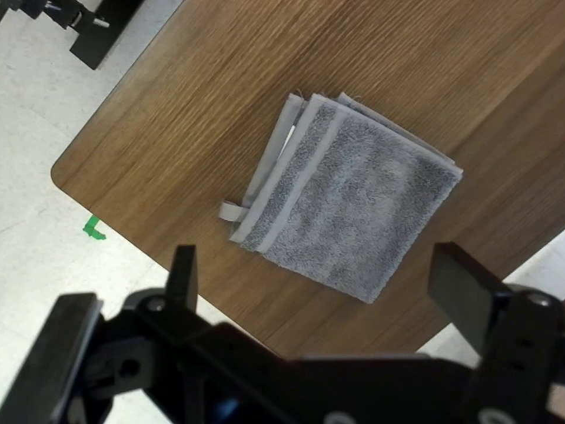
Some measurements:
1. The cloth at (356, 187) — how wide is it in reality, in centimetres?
It's about 17.2 cm across.
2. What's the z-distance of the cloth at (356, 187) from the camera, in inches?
Its depth is about 17.3 in.
